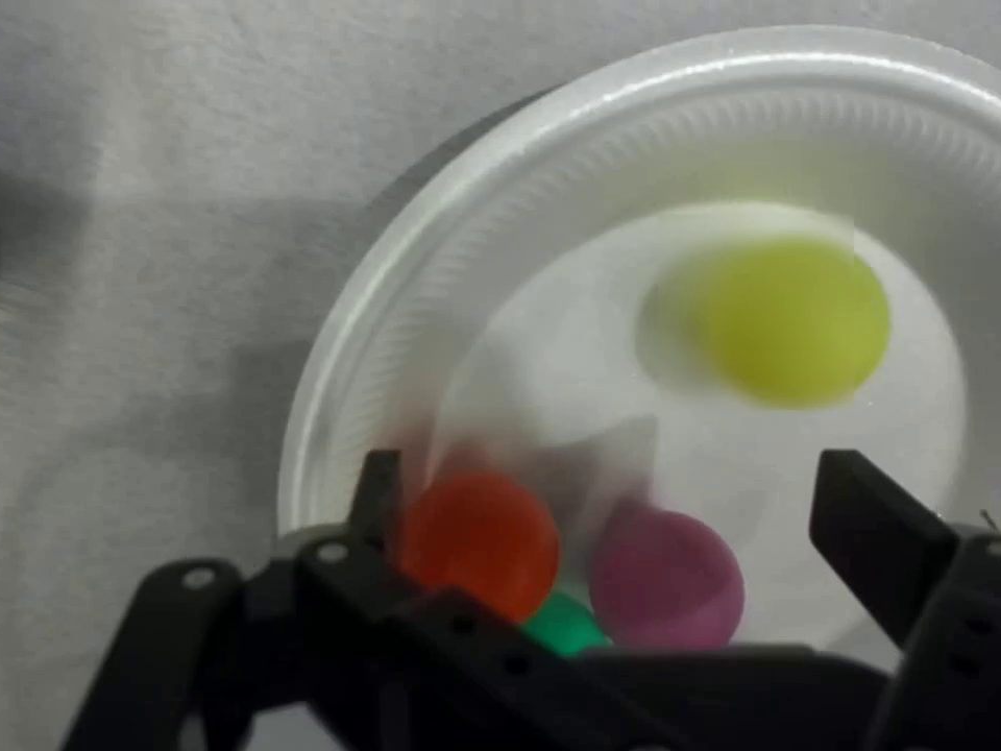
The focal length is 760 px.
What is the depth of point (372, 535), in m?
0.125
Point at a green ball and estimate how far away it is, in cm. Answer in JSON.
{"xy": [564, 625], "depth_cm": 19.1}
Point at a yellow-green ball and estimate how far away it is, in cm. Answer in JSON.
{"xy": [792, 324], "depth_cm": 17.9}
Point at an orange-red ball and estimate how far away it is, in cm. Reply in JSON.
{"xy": [480, 543], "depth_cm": 17.1}
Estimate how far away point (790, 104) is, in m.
0.160
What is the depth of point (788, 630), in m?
0.241
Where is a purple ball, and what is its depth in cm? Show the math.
Position in the image: (668, 579)
Endpoints: (587, 571), (742, 580)
Size in pixels = √((742 - 587)² + (580 - 571)²) = 155 px
Physical size ≈ 3.9 cm
Distance = focal length · physical size / size in pixels = 760 · 3.9 / 155 = 19.1 cm
